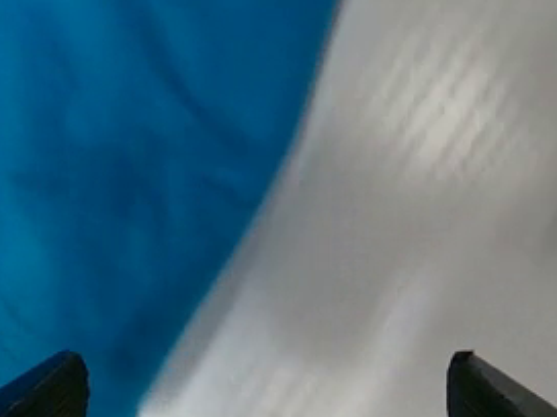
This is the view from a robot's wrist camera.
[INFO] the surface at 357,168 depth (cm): 18.8
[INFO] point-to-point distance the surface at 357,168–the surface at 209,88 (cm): 3.9
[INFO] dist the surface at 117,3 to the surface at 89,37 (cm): 1.1
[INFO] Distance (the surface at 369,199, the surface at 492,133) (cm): 3.1
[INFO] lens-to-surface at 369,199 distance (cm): 18.9
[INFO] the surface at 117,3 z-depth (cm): 18.0
